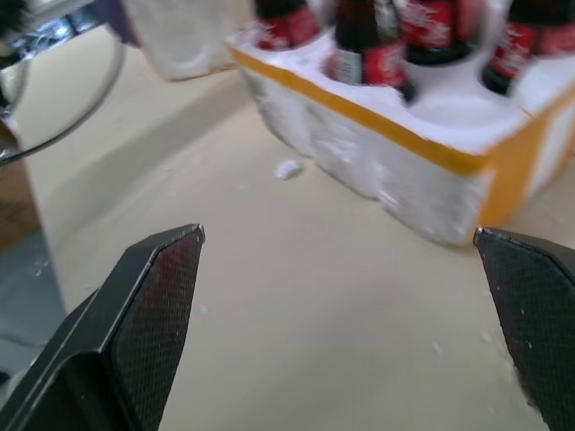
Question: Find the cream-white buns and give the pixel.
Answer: No cream-white buns in view

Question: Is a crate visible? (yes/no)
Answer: Yes

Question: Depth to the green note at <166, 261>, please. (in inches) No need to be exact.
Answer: Not in this picture

